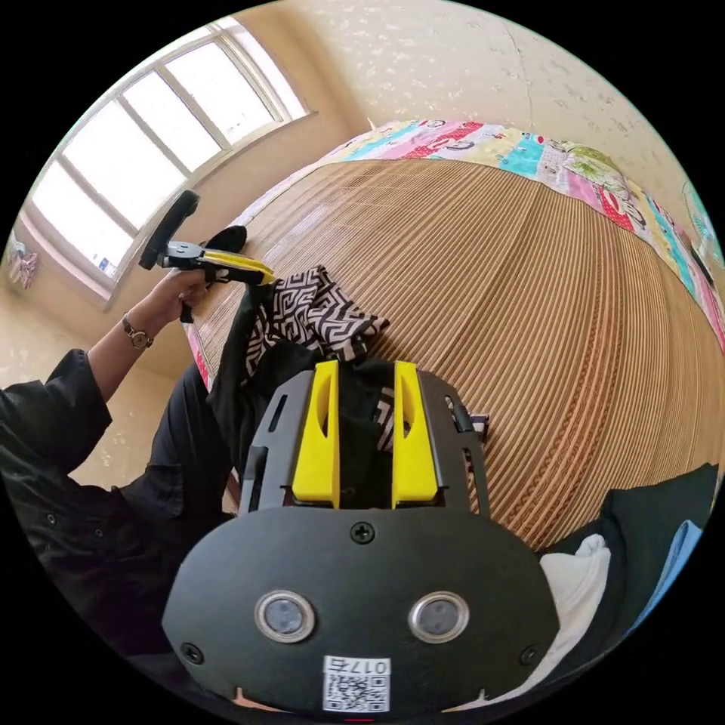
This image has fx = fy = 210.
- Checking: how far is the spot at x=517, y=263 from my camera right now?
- 25.0 centimetres
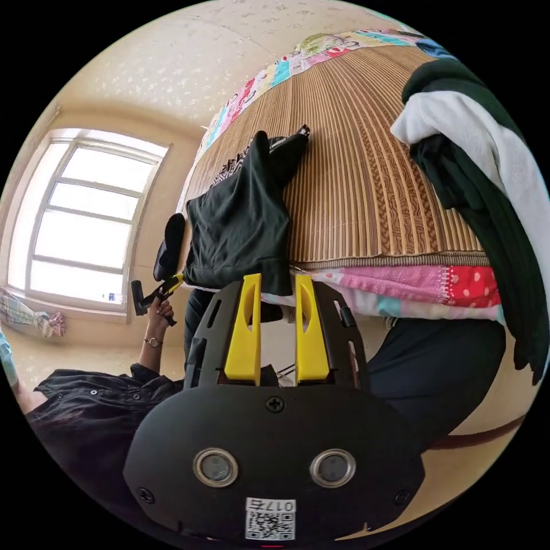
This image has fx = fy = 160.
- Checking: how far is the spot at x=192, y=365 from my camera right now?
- 6.0 centimetres
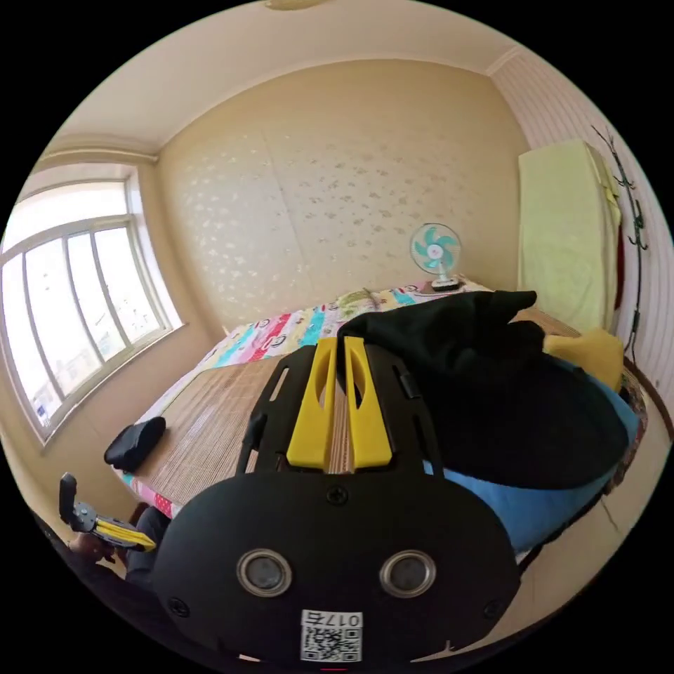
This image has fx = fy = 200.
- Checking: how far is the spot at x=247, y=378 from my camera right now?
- 95.7 centimetres
